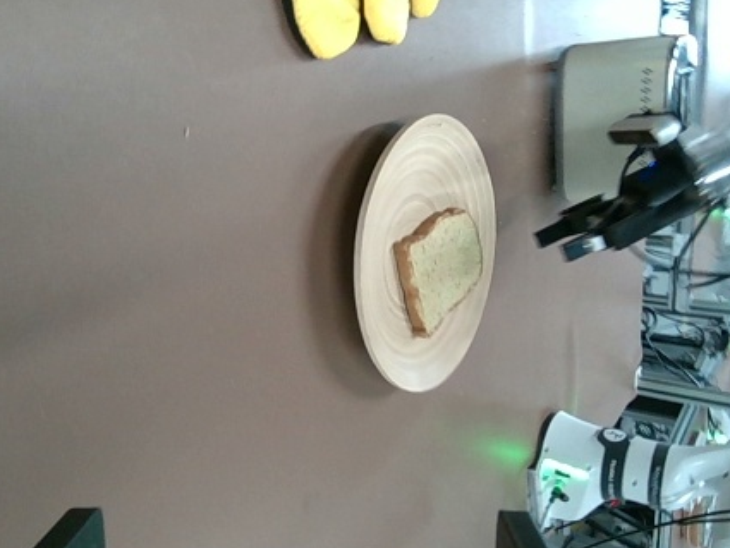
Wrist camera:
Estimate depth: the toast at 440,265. 75.2 cm
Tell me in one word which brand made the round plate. Unknown
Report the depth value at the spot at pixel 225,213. 52.8 cm
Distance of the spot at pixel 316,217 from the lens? 62.3 cm
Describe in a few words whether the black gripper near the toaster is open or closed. Slightly open
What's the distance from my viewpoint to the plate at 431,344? 76.7 cm
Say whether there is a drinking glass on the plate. No, there is no drinking glass on the plate.
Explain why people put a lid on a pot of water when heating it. A lid traps heat and steam, so the water boils sooner.
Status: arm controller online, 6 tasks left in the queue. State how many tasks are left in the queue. There are 6 tasks left in the queue.
